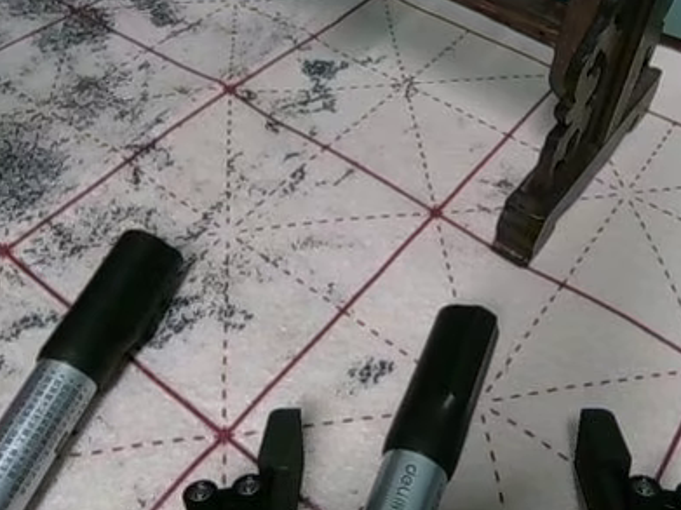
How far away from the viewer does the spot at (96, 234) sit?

Maybe 23.8 centimetres.

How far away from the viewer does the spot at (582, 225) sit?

Maybe 23.3 centimetres.

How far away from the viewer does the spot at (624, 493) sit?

Maybe 13.9 centimetres.

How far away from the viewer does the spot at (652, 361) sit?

Maybe 20.0 centimetres.

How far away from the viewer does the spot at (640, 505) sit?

Maybe 13.2 centimetres.

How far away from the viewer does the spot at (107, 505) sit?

Maybe 18.4 centimetres.

